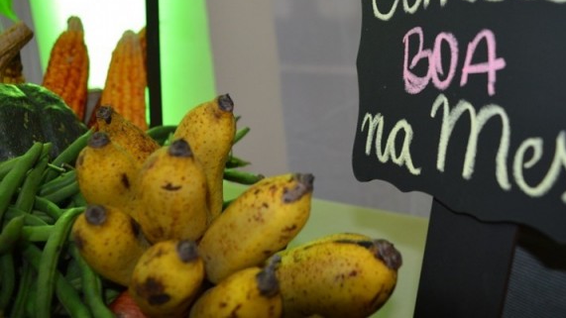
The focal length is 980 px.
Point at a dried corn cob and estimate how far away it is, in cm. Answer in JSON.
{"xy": [69, 67], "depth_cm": 125.6}
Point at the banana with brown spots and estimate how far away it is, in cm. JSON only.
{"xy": [210, 142], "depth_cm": 70.3}
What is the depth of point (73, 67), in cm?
126.0
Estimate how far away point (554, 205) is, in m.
0.574
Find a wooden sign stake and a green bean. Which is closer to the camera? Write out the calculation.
Wooden sign stake: pixel (153, 54), depth ≈ 113.9 cm
Green bean: pixel (33, 182), depth ≈ 75.3 cm
Depths: 75.3 < 113.9
Closer: green bean
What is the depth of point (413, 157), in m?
0.665
